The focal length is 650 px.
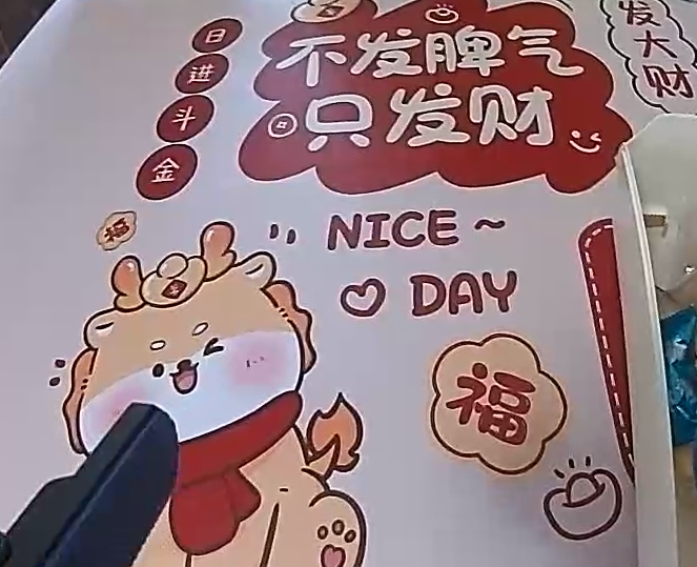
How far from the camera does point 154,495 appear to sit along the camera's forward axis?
0.106 meters

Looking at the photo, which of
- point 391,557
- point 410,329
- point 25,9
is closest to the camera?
point 391,557

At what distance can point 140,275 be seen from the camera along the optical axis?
0.466m

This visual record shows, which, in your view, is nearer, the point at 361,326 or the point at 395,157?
the point at 361,326

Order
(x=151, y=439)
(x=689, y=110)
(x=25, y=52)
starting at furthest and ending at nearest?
(x=25, y=52), (x=689, y=110), (x=151, y=439)

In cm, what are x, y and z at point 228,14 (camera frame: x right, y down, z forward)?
(-13.9, -29.3, 66.3)

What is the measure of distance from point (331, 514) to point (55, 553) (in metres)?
0.289

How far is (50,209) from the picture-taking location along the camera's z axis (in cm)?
52.4

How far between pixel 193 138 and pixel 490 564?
16.35 inches

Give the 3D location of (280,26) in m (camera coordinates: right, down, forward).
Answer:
(-0.075, -0.262, 0.630)

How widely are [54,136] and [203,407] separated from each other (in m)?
0.354

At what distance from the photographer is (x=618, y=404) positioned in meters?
0.355

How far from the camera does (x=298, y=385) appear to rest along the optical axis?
39.6 centimetres

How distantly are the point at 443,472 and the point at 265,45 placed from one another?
1.488 ft

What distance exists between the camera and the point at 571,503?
0.327 meters

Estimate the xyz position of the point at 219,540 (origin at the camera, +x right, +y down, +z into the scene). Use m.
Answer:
(-0.077, 0.147, 0.346)

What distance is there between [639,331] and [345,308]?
188mm

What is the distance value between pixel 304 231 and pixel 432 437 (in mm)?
180

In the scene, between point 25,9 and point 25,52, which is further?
point 25,9

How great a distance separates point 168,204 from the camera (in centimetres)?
50.3

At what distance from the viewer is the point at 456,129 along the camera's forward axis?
1.656ft

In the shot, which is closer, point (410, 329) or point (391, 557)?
point (391, 557)

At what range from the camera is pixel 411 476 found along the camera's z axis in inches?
13.90
